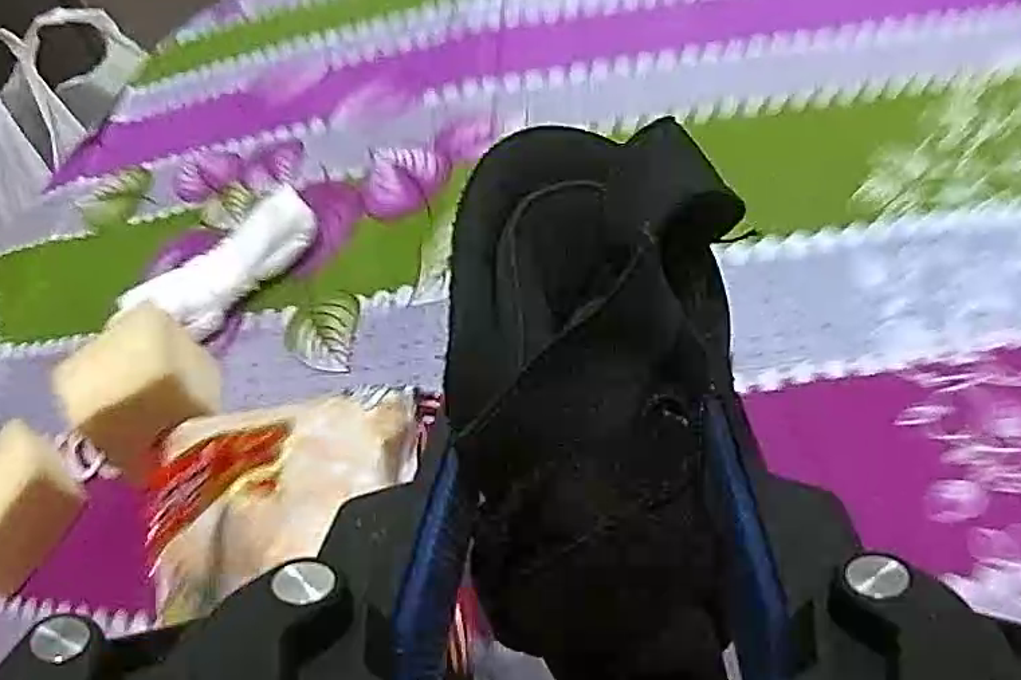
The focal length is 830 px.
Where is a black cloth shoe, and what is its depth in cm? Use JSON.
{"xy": [544, 223], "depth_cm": 11.0}
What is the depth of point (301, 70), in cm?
37.9
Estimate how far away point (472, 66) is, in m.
0.344
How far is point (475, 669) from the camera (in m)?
0.174
